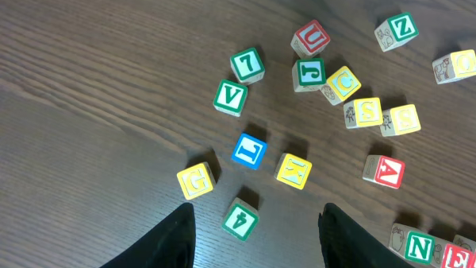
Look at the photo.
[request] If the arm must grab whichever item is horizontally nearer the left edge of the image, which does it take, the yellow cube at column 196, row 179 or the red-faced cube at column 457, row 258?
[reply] The yellow cube.
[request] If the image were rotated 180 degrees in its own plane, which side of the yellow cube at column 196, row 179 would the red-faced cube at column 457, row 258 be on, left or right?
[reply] Left.
